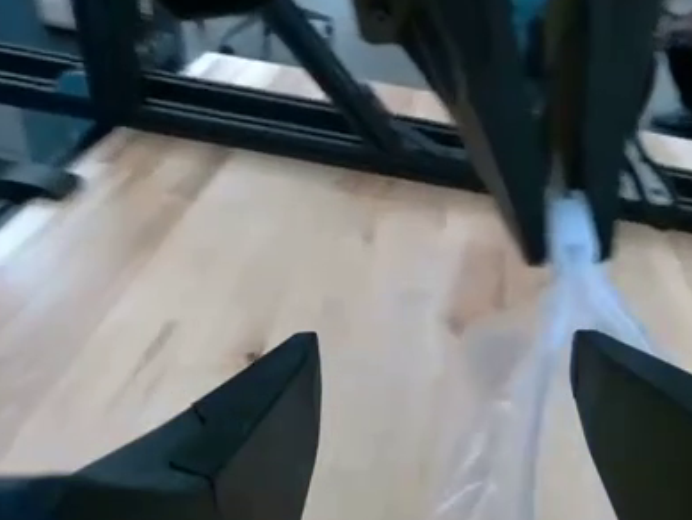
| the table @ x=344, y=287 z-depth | 35.7 cm. |
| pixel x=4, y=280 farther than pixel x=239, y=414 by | 26.7 cm. |
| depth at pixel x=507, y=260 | 38.8 cm. |
